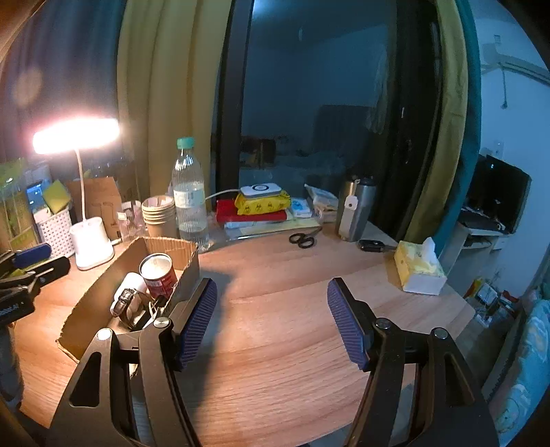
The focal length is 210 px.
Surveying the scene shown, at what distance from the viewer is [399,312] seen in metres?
0.301

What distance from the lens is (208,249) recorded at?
17.63 inches

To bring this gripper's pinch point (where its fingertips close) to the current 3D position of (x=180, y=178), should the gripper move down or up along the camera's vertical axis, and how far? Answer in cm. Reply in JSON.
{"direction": "up", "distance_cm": 12.2}

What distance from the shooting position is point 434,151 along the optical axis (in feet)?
2.519

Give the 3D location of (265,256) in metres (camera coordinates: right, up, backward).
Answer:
(-0.014, -0.066, -0.440)

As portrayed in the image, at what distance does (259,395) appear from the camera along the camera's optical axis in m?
0.190

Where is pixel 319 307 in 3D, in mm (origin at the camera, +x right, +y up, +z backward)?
(78, -135, -322)

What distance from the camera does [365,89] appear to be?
0.757 m

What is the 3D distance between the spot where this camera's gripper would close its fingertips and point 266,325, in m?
0.195

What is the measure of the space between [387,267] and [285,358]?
1.004ft

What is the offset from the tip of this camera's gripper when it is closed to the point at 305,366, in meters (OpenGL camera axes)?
(0.042, -0.146, -0.100)

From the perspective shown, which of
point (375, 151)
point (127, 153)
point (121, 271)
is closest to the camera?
point (121, 271)

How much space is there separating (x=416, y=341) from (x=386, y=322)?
0.016m

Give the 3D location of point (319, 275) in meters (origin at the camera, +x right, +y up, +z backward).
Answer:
(0.092, -0.097, -0.395)

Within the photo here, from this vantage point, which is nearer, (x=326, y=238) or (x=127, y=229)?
(x=127, y=229)

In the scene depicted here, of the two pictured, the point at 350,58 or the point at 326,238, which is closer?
the point at 326,238

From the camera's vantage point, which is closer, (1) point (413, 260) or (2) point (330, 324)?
(2) point (330, 324)

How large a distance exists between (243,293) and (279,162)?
0.520m

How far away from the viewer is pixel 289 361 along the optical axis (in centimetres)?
23.6

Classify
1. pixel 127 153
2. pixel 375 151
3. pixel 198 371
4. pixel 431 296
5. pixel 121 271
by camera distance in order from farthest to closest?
1. pixel 375 151
2. pixel 127 153
3. pixel 431 296
4. pixel 121 271
5. pixel 198 371

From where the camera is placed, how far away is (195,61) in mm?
365

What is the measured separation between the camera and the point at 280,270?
1.330ft

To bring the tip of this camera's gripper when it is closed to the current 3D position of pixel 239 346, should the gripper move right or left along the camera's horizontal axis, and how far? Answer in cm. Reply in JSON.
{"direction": "left", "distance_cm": 4.5}

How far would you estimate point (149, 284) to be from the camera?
0.883 feet

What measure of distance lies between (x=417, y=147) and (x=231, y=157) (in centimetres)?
88.2

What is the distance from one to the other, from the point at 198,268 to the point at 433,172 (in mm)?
1059

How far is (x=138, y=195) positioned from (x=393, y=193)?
44.92 inches
